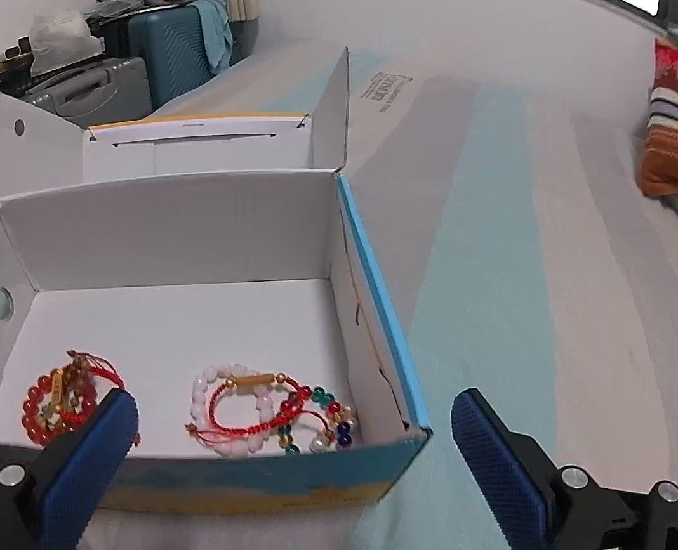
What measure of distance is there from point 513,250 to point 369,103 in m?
0.589

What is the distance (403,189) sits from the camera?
575 mm

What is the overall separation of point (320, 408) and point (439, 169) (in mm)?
498

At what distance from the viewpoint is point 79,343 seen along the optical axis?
11.81 inches

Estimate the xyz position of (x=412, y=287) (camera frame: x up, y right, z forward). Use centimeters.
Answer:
(-1.3, 7.6, 39.8)

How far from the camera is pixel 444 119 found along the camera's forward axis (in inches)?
33.53

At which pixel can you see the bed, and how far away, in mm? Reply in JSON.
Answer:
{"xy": [543, 254], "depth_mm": 478}

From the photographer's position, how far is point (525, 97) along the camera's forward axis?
3.381 ft

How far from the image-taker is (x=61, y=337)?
30.1 cm

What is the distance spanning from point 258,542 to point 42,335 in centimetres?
28.1

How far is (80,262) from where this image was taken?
1.070 feet

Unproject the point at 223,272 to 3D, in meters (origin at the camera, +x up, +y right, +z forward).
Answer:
(0.003, -0.112, 0.368)

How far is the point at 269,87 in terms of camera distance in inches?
36.49

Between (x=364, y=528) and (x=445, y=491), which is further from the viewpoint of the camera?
(x=445, y=491)

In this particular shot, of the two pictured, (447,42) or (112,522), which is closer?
(112,522)

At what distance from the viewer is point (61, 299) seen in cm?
33.4

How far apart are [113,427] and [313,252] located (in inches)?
11.52

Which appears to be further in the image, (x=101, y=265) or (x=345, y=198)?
(x=101, y=265)
